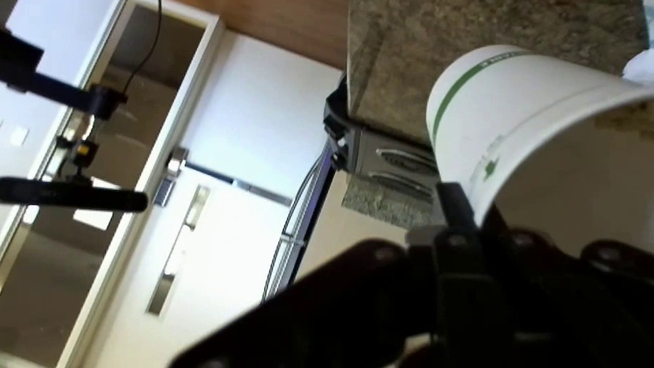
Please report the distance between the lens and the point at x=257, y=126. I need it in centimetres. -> ~400.6 cm.
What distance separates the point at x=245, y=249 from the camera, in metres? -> ~3.991 m.
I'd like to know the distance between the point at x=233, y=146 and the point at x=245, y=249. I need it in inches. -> ~30.5 in.
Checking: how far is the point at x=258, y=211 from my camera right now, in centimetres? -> ~402.8 cm.
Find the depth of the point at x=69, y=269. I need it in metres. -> ~3.940 m.
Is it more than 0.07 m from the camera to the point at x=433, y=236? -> Yes.
